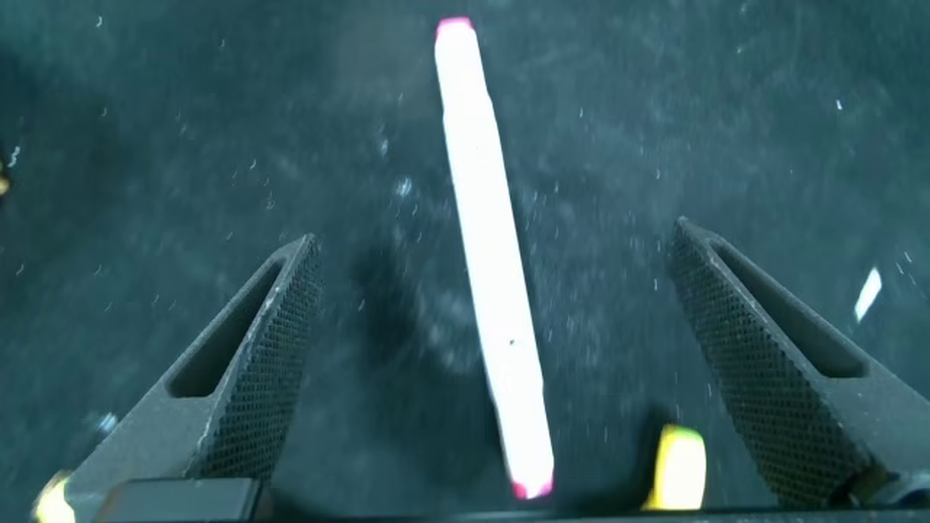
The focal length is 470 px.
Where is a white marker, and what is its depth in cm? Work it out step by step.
Location: (472, 140)
Edges: (467, 262), (519, 253)
Size in the image = sqrt((519 - 467)**2 + (262 - 253)**2) = 53 px
Physical size ~ 1.7 cm
Distance from the camera = focal length * physical size / size in the image = 470 * 1.7 / 53 = 15.1 cm
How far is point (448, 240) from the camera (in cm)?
15.8
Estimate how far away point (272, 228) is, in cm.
15.1
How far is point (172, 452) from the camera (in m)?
0.066
